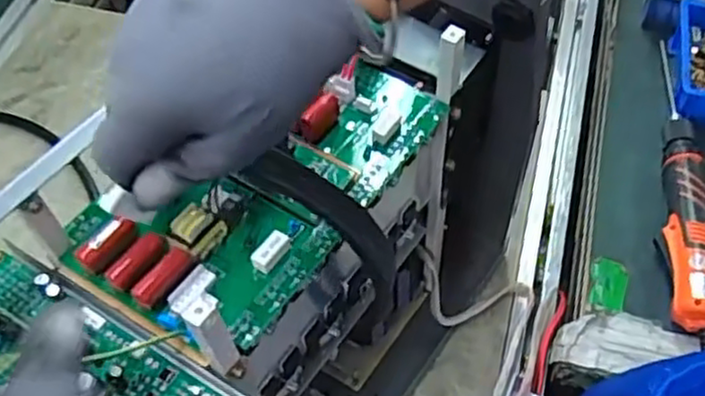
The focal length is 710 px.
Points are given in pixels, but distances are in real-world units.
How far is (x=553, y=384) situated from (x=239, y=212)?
355 mm

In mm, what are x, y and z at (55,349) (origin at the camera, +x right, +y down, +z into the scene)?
(-112, 59, 281)

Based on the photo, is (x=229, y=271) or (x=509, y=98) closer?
(x=229, y=271)

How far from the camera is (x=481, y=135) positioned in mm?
570

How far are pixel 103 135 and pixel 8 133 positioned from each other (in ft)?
1.741

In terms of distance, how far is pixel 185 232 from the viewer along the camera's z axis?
391mm

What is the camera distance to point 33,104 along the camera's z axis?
0.827 m

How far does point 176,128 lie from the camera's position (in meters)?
0.324

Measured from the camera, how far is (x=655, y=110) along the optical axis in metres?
0.749

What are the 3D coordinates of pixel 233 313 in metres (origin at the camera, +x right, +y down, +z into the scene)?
(-0.061, 0.061, 0.378)

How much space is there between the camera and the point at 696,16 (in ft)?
2.590

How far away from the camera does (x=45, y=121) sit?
0.807 meters

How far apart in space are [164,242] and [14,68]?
57.2 cm

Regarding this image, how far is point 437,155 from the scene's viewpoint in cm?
50.3

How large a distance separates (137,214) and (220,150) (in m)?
0.064

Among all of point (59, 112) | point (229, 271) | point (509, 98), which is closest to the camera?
point (229, 271)

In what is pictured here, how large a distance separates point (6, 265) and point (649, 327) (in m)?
0.493

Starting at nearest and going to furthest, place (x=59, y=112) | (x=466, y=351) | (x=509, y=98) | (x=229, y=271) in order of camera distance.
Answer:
(x=229, y=271), (x=509, y=98), (x=466, y=351), (x=59, y=112)

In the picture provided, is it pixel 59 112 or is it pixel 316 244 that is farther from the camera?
pixel 59 112

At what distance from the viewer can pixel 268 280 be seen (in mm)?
390

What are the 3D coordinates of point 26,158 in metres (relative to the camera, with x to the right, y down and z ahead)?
(-0.328, -0.037, 0.774)

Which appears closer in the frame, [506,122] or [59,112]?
[506,122]

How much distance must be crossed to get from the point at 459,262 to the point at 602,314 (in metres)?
0.140
